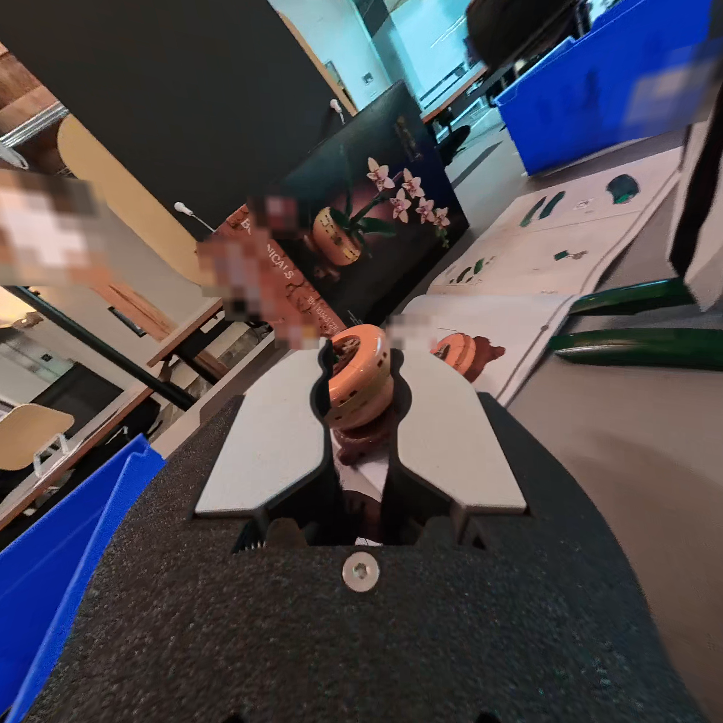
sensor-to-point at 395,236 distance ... 36.7 cm
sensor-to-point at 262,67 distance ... 39.5 cm
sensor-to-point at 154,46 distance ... 35.8 cm
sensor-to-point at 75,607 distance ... 12.3 cm
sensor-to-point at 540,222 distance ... 32.3 cm
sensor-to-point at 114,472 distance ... 25.3 cm
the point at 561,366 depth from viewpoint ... 18.7 cm
